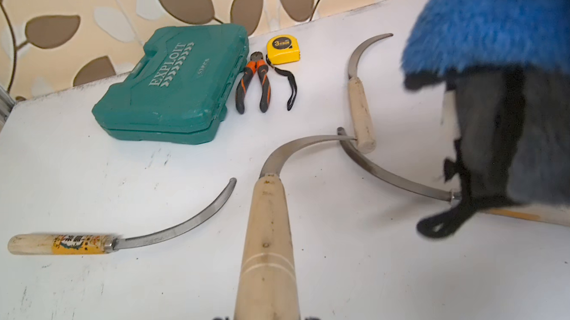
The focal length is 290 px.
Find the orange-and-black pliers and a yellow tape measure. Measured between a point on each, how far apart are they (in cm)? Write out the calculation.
Orange-and-black pliers: pixel (257, 67), depth ≈ 49.8 cm
Yellow tape measure: pixel (283, 47), depth ≈ 50.4 cm
Difference across the image ≈ 5.7 cm
Depth difference = 50.4 − 49.8 = 0.6 cm
Total distance = √(difference across the image² + depth difference²) = √(5.7² + 0.6²) = 5.7 cm
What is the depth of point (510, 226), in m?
0.291
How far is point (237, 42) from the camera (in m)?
0.489
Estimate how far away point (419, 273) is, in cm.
27.8
